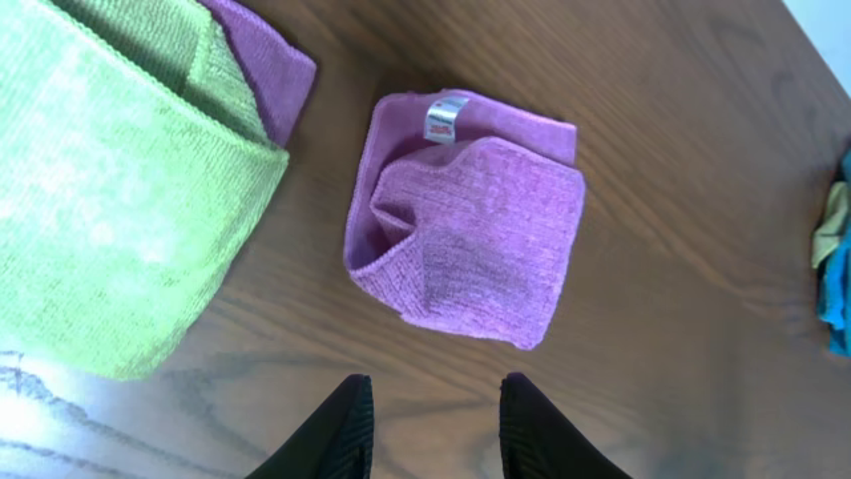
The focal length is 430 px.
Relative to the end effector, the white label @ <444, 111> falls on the right.
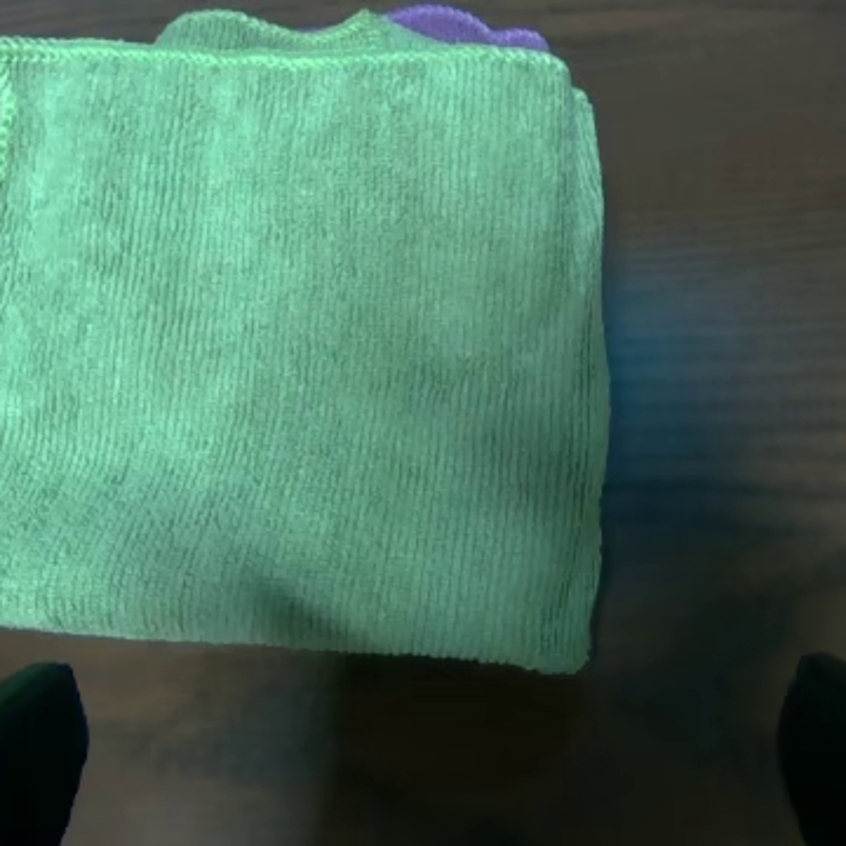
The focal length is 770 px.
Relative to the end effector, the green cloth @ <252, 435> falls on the left.
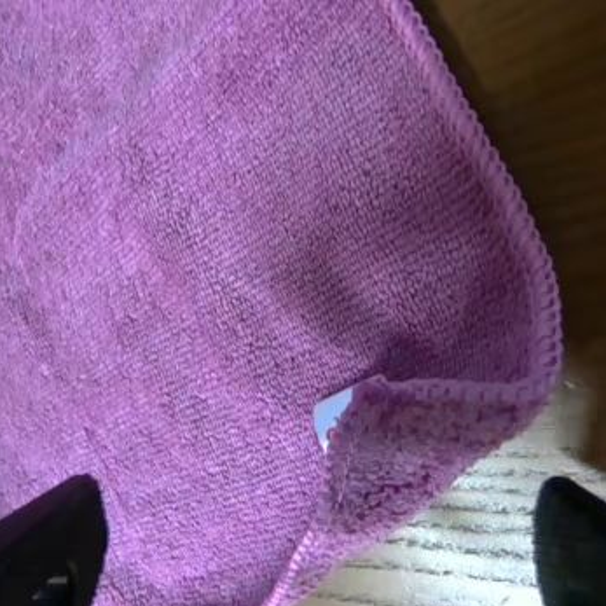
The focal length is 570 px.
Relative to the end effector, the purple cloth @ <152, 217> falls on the left.
